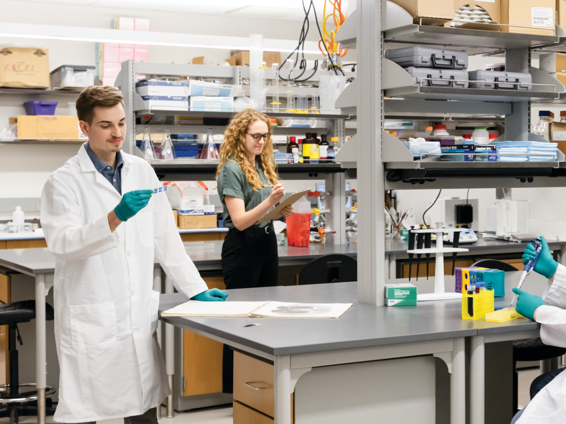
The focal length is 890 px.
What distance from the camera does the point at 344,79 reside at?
5862 millimetres

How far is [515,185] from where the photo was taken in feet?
11.0

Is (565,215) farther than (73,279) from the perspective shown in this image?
Yes

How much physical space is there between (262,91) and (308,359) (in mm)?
3623

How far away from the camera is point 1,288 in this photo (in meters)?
5.23

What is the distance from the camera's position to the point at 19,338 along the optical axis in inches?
196

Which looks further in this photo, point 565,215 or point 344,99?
point 565,215

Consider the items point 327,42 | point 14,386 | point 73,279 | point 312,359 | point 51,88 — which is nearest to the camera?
point 312,359

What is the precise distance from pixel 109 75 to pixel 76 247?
5258 millimetres

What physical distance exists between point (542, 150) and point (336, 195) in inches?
112

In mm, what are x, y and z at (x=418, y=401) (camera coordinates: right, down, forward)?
(405, 570, 2613)

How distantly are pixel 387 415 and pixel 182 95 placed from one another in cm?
332

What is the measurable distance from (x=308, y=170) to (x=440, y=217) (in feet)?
6.84

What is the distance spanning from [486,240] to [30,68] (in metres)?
3.87

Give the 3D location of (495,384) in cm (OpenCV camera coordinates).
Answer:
(83, 68, 340)

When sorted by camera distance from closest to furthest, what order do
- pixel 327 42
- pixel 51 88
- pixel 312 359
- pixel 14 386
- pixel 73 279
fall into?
pixel 312 359
pixel 73 279
pixel 14 386
pixel 327 42
pixel 51 88

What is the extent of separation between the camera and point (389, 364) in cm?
257

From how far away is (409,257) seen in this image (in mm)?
5325

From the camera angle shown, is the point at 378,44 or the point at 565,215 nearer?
the point at 378,44

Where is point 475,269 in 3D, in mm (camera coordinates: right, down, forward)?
(636, 188, 2891)

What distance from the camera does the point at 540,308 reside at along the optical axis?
259 centimetres

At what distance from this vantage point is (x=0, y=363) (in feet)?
17.1

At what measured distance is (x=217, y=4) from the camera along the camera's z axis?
779cm
